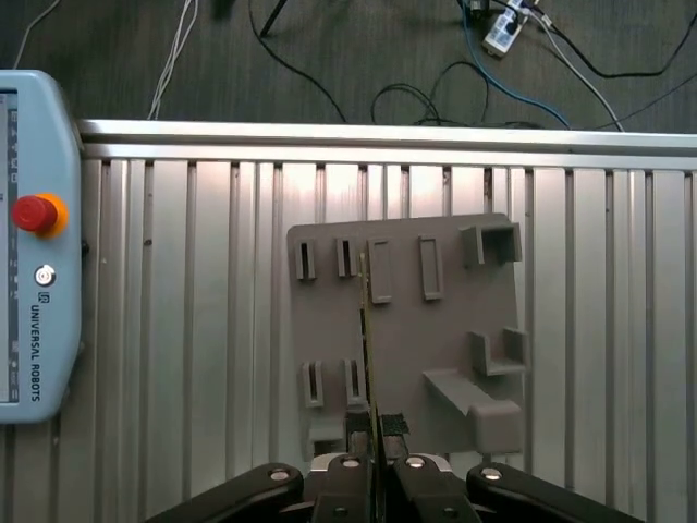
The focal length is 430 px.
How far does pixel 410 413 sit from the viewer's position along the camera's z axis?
393mm

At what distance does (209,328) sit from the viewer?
1.300 feet

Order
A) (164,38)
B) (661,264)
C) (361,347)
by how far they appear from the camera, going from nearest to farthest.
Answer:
(361,347) < (661,264) < (164,38)

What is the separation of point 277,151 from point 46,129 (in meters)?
0.191

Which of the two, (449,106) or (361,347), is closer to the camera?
(361,347)

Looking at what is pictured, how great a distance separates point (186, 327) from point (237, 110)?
99.8 centimetres

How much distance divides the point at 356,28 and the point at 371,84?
173 millimetres

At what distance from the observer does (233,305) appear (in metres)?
0.398

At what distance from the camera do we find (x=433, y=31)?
4.154ft

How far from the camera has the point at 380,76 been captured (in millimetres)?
1256

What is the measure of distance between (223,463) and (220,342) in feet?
0.363

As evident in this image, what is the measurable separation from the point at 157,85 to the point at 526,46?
3.591 feet

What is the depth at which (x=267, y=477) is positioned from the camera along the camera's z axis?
101 mm

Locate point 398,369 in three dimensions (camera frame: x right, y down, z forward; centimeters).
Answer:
(4.7, 9.3, 39.4)

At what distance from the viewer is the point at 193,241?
1.315ft

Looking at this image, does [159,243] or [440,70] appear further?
[440,70]

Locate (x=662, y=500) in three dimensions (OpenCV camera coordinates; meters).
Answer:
(0.299, 0.220, 0.404)

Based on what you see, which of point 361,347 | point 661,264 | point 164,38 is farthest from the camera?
point 164,38

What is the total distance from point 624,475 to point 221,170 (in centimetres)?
47.6

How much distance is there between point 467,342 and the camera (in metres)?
0.396

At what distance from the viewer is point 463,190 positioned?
16.08 inches

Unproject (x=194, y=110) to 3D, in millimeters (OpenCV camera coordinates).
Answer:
(-438, -453, 1235)
